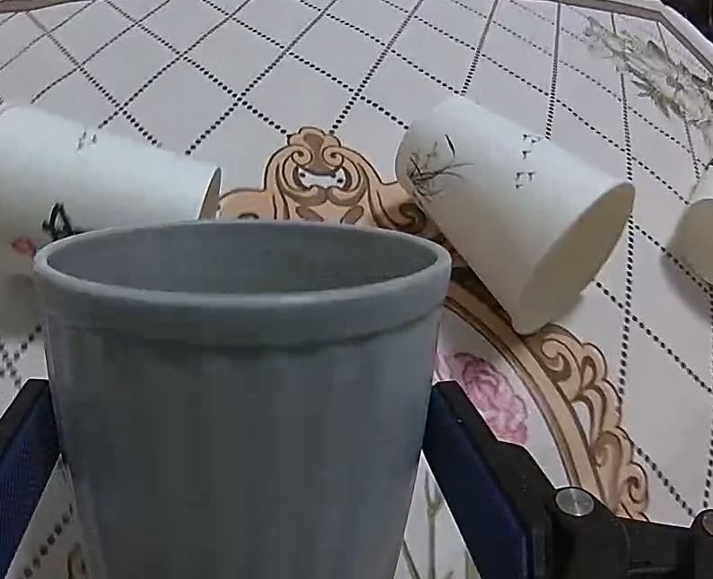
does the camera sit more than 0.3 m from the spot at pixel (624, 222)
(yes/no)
No
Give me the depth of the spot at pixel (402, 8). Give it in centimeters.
38.8 cm, roughly.
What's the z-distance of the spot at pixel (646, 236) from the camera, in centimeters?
It's roughly 27.7 cm from the lens.
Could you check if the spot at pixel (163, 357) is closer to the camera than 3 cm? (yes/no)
No
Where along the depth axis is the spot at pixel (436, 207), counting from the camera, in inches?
Roughly 8.9 in.
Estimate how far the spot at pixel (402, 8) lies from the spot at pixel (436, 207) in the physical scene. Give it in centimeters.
The distance is about 24.2 cm.
